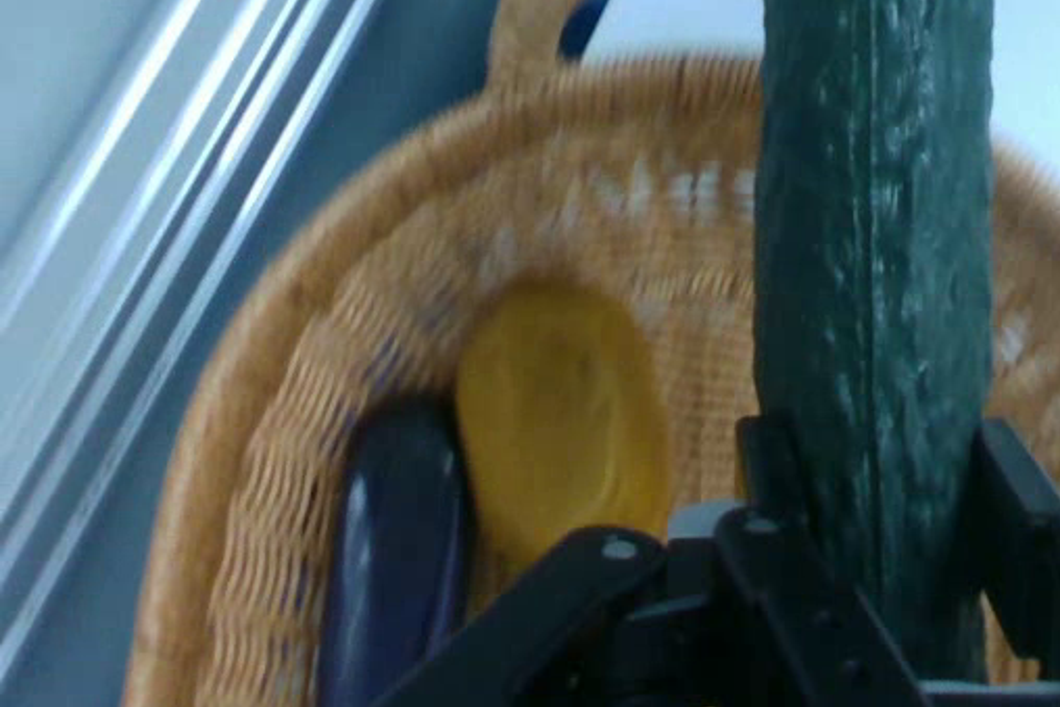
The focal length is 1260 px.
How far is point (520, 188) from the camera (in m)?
0.38
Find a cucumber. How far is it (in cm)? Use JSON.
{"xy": [873, 178], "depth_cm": 15.7}
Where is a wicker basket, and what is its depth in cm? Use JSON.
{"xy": [595, 176], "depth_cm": 38.5}
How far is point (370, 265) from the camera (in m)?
0.37
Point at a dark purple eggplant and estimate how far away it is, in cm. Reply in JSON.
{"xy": [405, 522], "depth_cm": 34.5}
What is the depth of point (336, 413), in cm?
37.5
